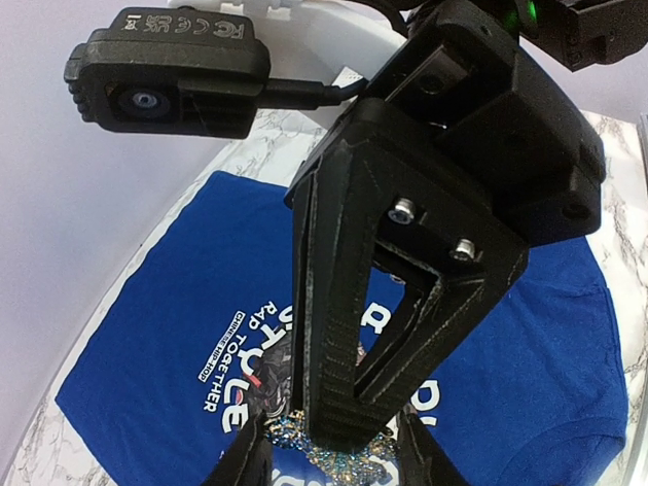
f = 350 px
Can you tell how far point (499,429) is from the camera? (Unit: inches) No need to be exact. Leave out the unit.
10
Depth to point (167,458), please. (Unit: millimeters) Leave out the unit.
304
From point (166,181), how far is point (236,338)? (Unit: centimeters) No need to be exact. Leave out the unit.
34
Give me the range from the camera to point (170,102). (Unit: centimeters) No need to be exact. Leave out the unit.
8
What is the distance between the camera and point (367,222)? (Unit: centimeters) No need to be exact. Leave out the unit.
8
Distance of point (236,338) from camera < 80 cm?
Yep
